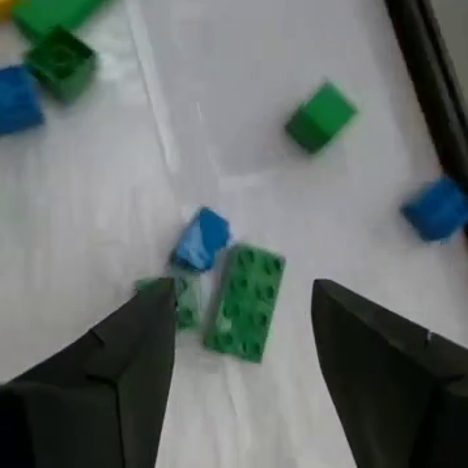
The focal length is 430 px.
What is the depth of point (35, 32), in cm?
26.5
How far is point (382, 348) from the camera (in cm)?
7.2
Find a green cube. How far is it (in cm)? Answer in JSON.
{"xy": [187, 280], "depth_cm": 25.1}
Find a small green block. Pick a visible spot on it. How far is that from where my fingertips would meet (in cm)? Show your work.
Where the fingertips would meet: at (243, 307), depth ~ 10.9 cm
Small green block: at (239, 332), depth ~ 24.4 cm
Forward = object depth - fingertip depth = 24.4 - 10.9 = 13.5 cm
Right of the fingertips ~ 1.1 cm
Down from the fingertips ~ 3.7 cm
Straight-line distance = sqrt(forward**2 + right**2 + down**2) = sqrt(13.5**2 + 1.1**2 + 3.7**2) = 14.0 cm
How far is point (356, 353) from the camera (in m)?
0.08
